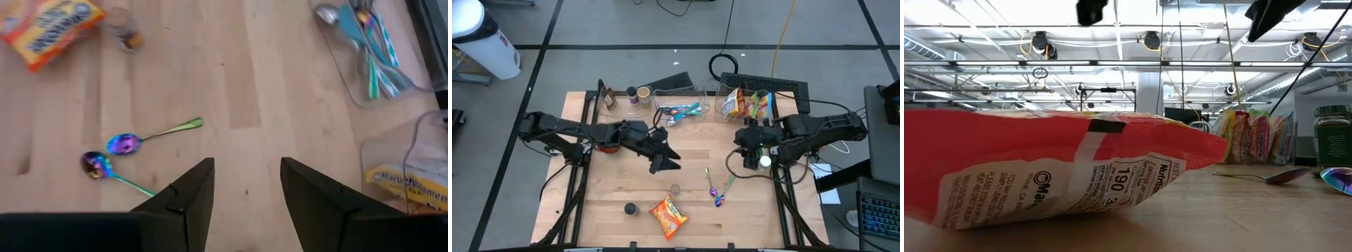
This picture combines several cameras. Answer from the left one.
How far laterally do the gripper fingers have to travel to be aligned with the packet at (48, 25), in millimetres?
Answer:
Left by 247 mm
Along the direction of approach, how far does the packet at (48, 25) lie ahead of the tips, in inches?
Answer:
Approx. 9.1 in
